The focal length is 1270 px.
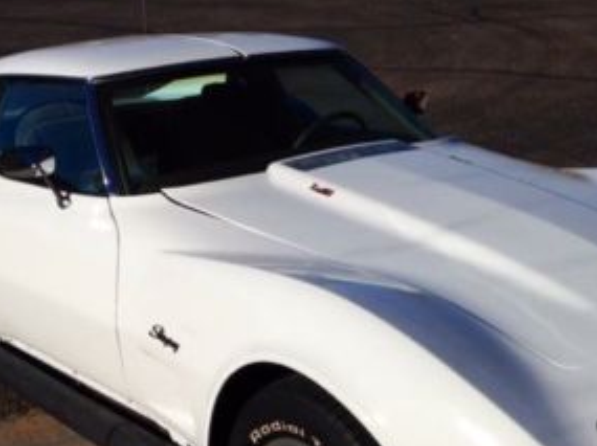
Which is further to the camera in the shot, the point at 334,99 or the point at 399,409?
the point at 334,99

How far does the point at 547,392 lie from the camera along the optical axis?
9.64 feet

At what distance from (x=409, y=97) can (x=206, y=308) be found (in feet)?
6.38

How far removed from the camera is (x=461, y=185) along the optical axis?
4.14 meters

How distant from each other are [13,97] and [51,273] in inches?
39.2

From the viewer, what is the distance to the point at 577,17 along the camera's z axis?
58.2ft

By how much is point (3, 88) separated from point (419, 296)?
2.42 metres

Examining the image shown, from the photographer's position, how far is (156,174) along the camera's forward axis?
424 cm

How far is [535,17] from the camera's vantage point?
17851 millimetres

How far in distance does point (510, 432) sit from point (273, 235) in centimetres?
125

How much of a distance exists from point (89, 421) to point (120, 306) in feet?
1.47

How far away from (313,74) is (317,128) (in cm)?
34

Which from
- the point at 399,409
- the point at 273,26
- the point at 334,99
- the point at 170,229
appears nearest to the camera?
the point at 399,409

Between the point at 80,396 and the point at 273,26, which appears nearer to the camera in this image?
the point at 80,396

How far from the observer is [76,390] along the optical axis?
4424 mm

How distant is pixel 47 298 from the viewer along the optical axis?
436 centimetres

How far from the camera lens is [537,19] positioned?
17.6 meters

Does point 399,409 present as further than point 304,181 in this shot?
No

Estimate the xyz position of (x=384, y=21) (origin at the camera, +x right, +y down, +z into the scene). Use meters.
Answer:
(1.19, -2.77, 17.76)

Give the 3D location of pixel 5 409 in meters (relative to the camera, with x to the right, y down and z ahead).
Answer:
(-1.16, 0.74, 5.13)

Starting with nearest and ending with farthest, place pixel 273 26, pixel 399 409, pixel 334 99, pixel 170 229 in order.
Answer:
1. pixel 399 409
2. pixel 170 229
3. pixel 334 99
4. pixel 273 26

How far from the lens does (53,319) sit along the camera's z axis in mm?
4350

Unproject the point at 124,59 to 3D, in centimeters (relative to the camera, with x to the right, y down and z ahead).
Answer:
(-62, -58, 471)
